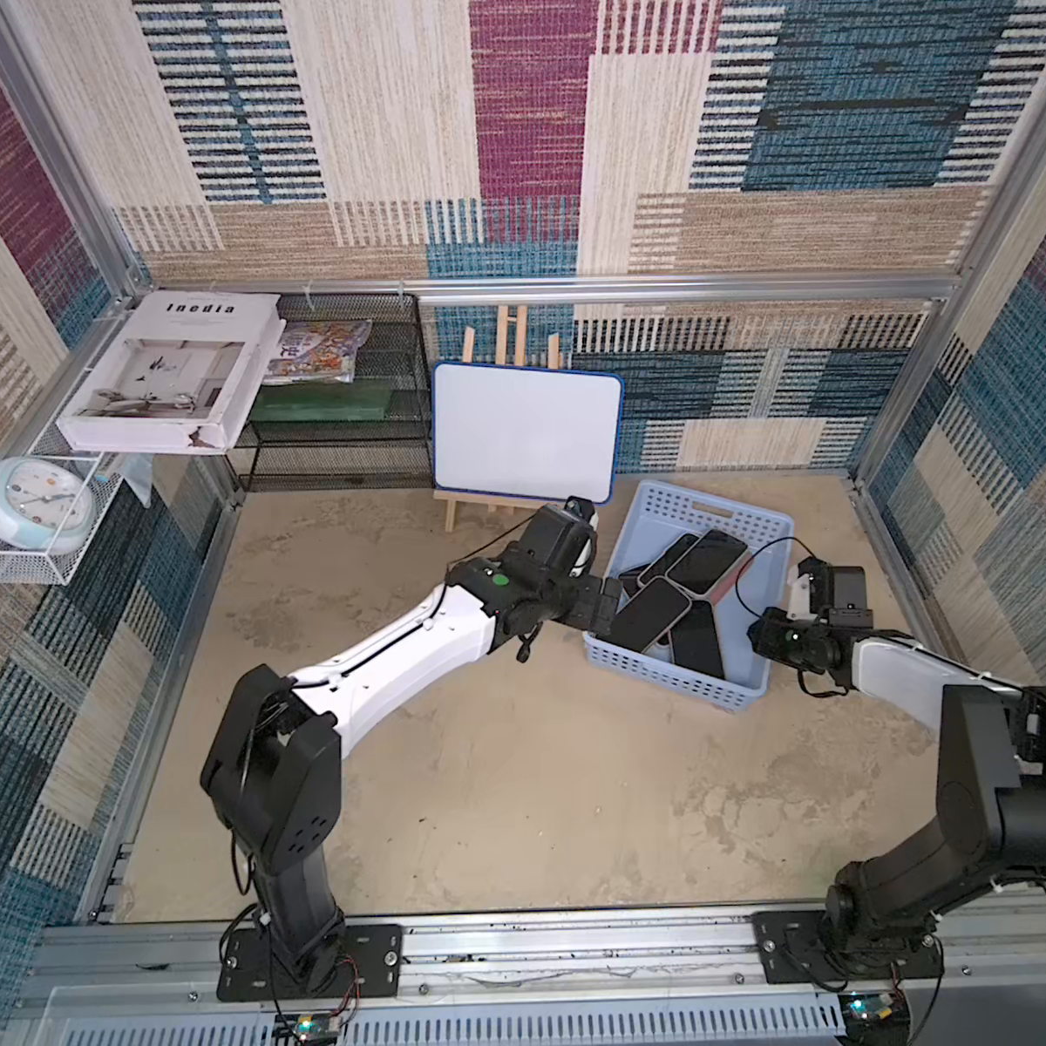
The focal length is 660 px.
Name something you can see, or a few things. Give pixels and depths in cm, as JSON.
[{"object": "white cardboard box", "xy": [184, 370], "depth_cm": 76.6}, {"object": "aluminium frame rail", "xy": [657, 980], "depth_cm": 73.8}, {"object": "black wire mesh shelf", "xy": [371, 432], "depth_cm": 117.0}, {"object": "green flat board", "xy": [370, 400], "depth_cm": 102.9}, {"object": "colourful snack packet", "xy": [324, 352], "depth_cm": 85.8}]
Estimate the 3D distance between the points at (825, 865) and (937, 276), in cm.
82.6
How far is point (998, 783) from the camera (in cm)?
46.6
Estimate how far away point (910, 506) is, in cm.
113.6
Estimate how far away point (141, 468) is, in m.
0.797
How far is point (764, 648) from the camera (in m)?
0.874
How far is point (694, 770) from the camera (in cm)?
88.9
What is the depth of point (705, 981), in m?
0.744
